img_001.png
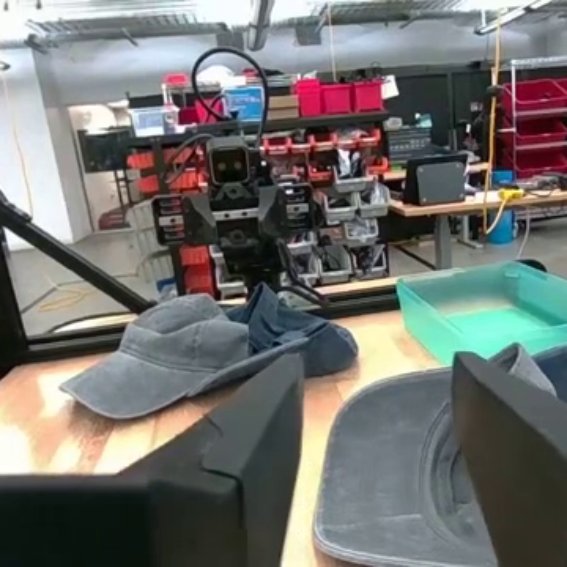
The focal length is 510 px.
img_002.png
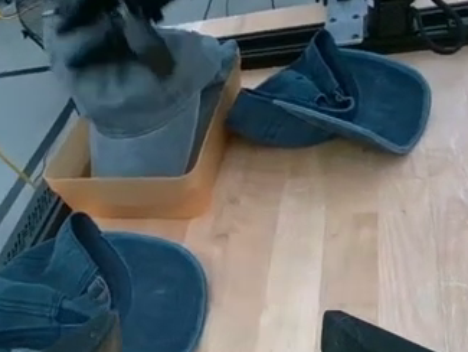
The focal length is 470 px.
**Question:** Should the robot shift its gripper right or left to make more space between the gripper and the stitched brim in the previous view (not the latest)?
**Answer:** left

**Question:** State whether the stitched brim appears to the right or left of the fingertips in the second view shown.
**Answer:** left

